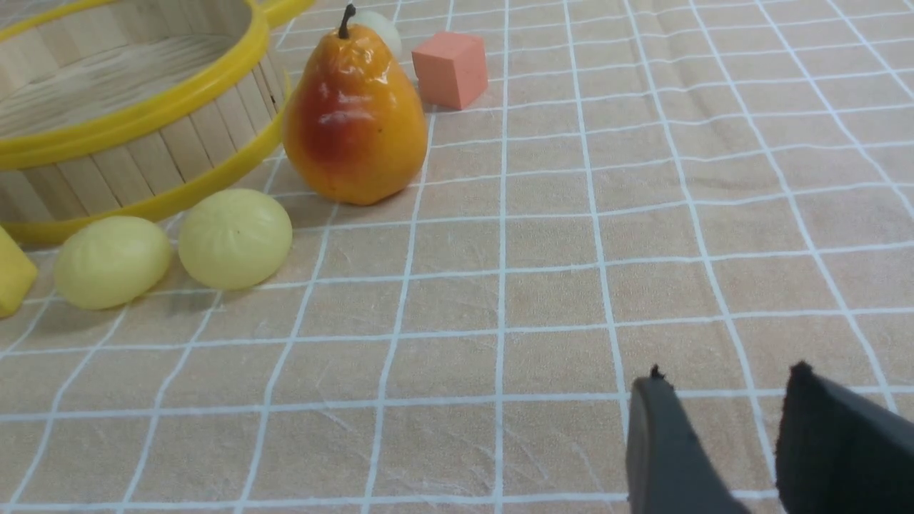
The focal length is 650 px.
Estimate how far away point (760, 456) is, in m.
0.23
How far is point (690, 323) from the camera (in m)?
0.28
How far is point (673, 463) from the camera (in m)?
0.09
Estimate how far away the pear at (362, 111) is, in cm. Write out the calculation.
Actual size ~ 7.3 cm
Edges: (299, 81), (426, 142)
Apparent size = sqrt((426 - 299)**2 + (142 - 81)**2) = 141 px
Depth = focal length * actual size / apparent size = 650 * 7.3 / 141 = 33.7 cm
